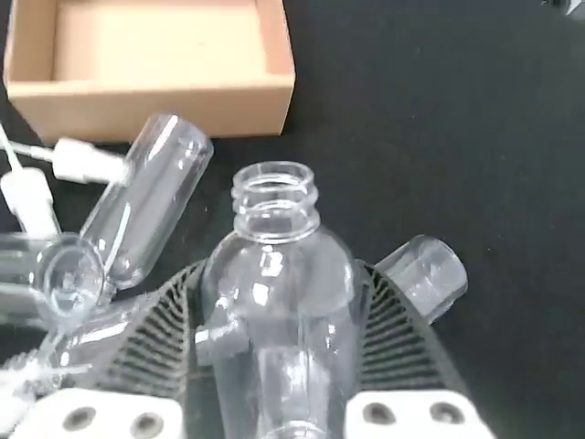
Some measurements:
(1) Would the bottle at column 131, row 223 turn out narrow enough for fingers spreading to 3.1cm?
Solution: no
(2) Which way sideways should the bottle at column 131, row 223 move so that it sits halfway across the photo horizontally?
Solution: right
(3) What camera-frame translation would place the bottle at column 131, row 223 exactly where the brown cardboard box at column 92, row 66 is (left/right, up/down, forward/back)?
Solution: left: 5.4cm / up: 11.2cm / forward: 7.2cm
